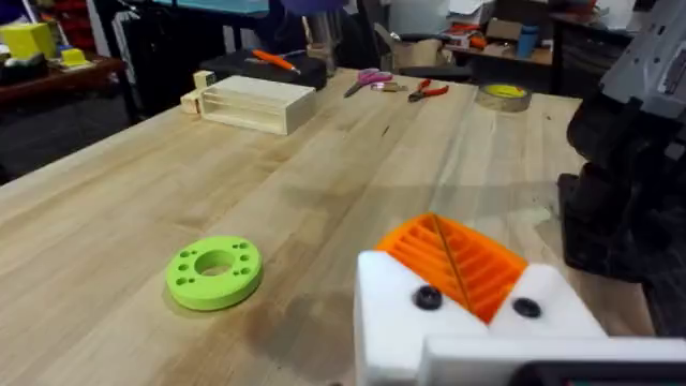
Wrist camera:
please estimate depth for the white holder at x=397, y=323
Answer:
The white holder at x=397, y=323 has a depth from the camera of 4.1 inches.
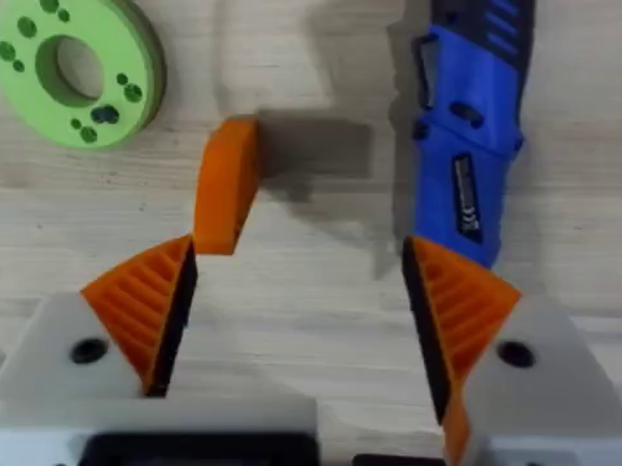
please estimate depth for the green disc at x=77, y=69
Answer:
The green disc at x=77, y=69 has a depth from the camera of 10.3 inches.
